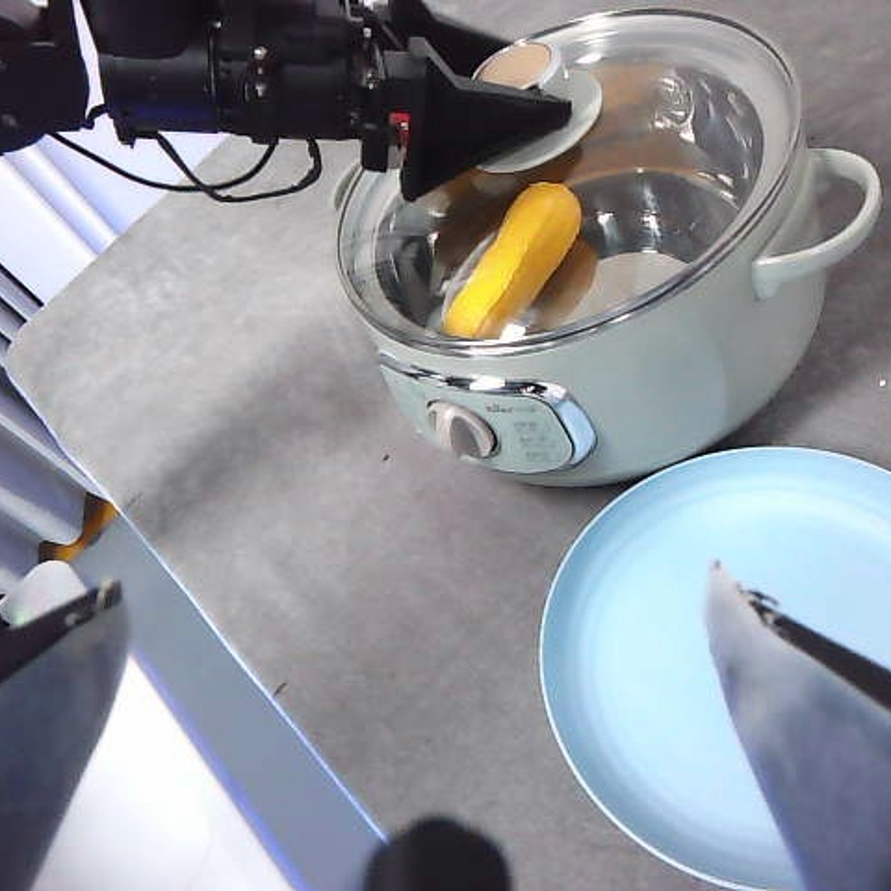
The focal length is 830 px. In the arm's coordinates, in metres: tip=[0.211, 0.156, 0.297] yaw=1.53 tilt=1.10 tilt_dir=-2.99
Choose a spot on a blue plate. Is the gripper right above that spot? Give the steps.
Blue plate: at (671, 641)
Spot straight below the gripper: below the picture
Error right in the picture ≈ 0.026 m
Error up in the picture ≈ 0.120 m
Picture right, in the arm's axes = (cos(yaw), sin(yaw)) = (cos(1.53), sin(1.53)) = (0.041, 0.999)
Picture up, in the arm's axes = (-sin(yaw), cos(yaw)) = (-0.999, 0.041)
Move = error right × picture right + error up × picture up = 0.026 × (0.041, 0.999) + 0.120 × (-0.999, 0.041) = (-0.119, 0.031) m
New position = tip + move = (0.211, 0.156) + (-0.119, 0.031) = (0.092, 0.187) m
Length of the move = √((-0.119)² + 0.031²) = 0.123 m
Lined up (within 0.02 m)? 0.123 ≥ 0.02, so no
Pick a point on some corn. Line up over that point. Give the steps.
Corn: at (511, 260)
Spot straight below the gripper: below the picture
Error right in the picture ≈ -0.016 m
Error up in the picture ≈ 0.322 m
Picture right, in the arm's axes = (cos(yaw), sin(yaw)) = (cos(1.53), sin(1.53)) = (0.041, 0.999)
Picture up, in the arm's axes = (-sin(yaw), cos(yaw)) = (-0.999, 0.041)
Move = error right × picture right + error up × picture up = -0.016 × (0.041, 0.999) + 0.322 × (-0.999, 0.041) = (-0.322, -0.003) m
New position = tip + move = (0.211, 0.156) + (-0.322, -0.003) = (-0.111, 0.153) m
Length of the move = √((-0.322)² + (-0.003)²) = 0.322 m
Lined up before the move (within 0.02 m)? 0.322 ≥ 0.02, so no
